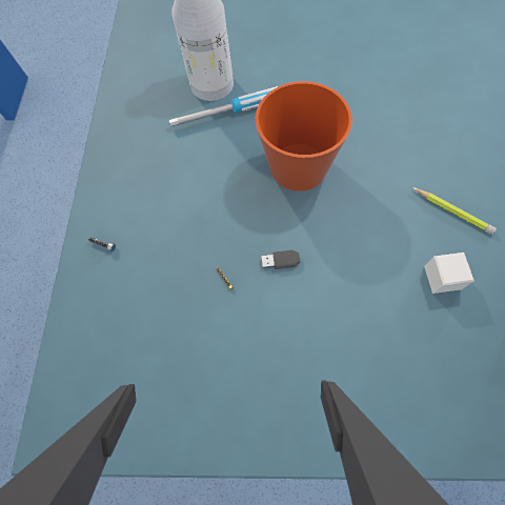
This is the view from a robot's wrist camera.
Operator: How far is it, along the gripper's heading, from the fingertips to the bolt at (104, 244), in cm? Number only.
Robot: 26
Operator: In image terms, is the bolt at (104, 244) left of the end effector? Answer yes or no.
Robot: Yes.
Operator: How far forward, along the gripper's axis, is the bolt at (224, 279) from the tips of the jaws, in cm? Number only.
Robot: 23
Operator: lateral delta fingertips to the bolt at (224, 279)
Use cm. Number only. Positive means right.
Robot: -2
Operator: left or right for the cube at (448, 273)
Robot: right
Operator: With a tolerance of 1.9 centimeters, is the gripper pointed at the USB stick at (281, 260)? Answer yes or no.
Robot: No.
